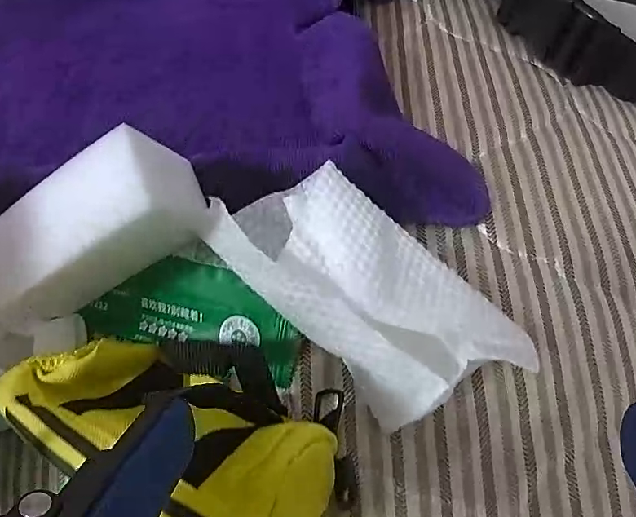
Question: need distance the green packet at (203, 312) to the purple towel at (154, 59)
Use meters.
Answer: 0.177 metres

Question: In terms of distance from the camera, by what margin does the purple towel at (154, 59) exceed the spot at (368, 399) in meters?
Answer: 0.118 metres

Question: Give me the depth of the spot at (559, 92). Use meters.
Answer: 0.250 metres

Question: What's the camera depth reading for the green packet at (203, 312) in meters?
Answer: 0.191 metres

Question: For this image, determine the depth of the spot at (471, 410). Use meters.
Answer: 0.172 metres

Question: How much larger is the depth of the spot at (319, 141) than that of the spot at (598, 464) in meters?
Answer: 0.045 metres

